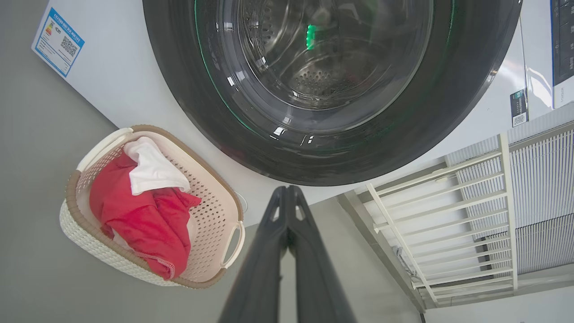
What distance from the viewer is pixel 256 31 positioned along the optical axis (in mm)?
412

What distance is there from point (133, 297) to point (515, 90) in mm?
811

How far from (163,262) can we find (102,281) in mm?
179

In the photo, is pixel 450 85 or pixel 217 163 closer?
pixel 450 85

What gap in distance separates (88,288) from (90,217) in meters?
0.133

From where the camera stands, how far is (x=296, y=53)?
418mm

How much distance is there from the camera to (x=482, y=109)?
365 mm

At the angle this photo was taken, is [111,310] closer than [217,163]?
Yes

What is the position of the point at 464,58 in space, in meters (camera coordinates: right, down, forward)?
(0.249, -0.161, 0.298)

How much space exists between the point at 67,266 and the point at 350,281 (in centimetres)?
137.7

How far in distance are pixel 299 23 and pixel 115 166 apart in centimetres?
44.5

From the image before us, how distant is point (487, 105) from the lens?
362mm

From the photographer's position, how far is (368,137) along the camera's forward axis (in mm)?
399

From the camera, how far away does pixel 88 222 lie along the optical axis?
0.314 meters

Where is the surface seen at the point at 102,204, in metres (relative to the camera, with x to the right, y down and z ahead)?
(-0.328, 0.059, 0.367)

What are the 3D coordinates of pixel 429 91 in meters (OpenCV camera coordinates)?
(0.218, -0.125, 0.334)

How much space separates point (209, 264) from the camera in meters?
0.443

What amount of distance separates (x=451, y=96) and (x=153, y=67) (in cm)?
55.9

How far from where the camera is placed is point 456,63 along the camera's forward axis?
0.305 m

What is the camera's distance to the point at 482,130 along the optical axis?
0.381m

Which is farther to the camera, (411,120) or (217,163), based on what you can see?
(217,163)
